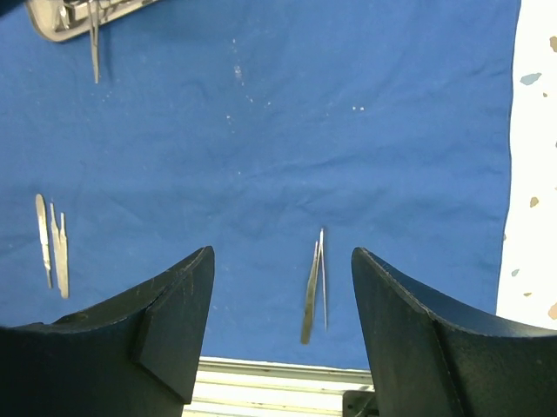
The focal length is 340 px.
axial distance tip to the fabric seen at x=242, y=126	249 mm
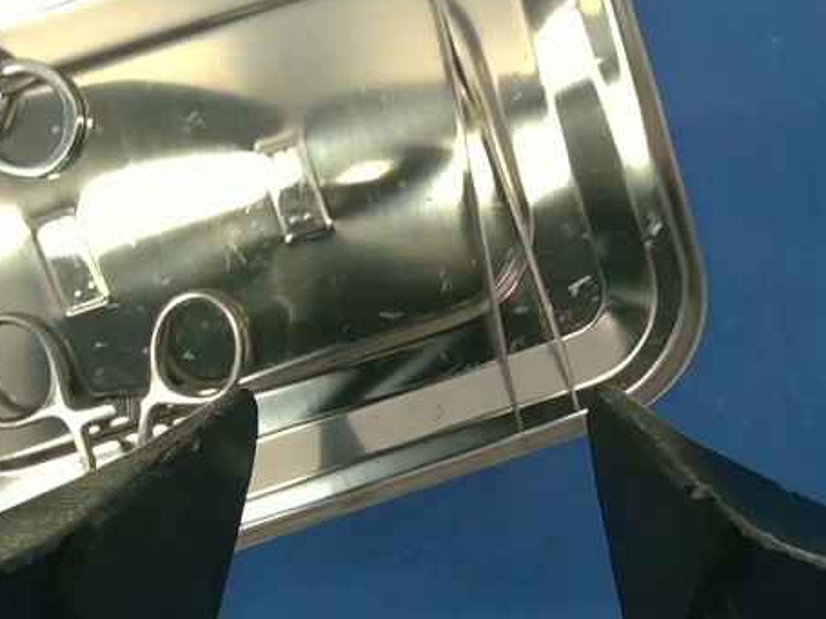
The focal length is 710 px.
axial distance tip to the small shiny rectangular steel tray seen at x=231, y=0	89 mm
